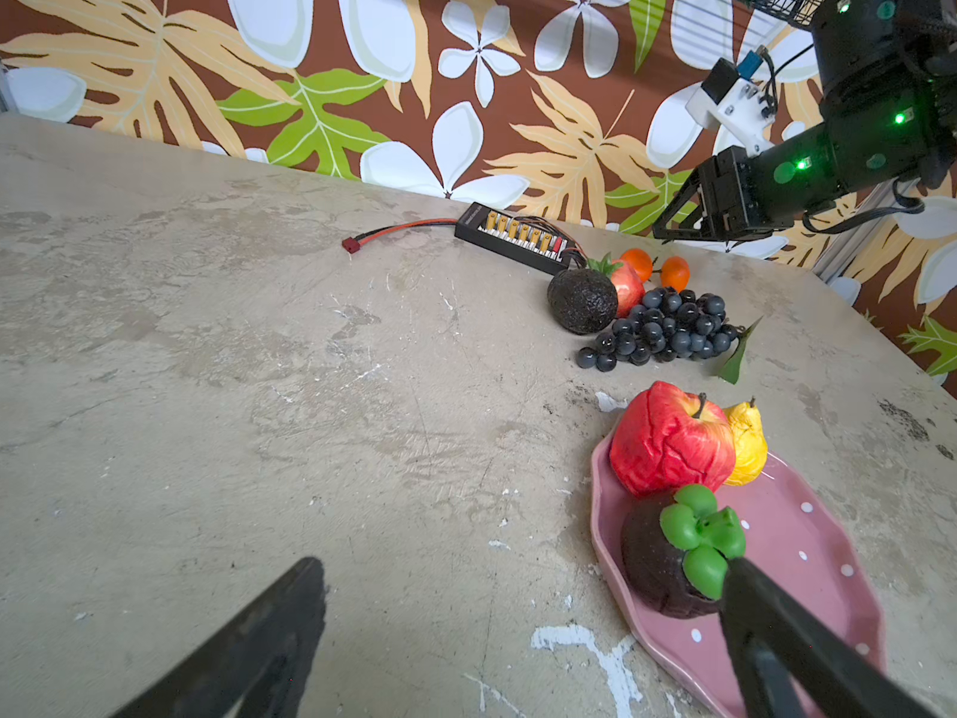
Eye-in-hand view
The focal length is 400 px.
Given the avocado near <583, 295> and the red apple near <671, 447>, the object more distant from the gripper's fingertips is the avocado.
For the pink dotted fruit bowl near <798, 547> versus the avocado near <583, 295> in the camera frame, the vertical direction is down.
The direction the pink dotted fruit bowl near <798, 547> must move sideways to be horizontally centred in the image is left.
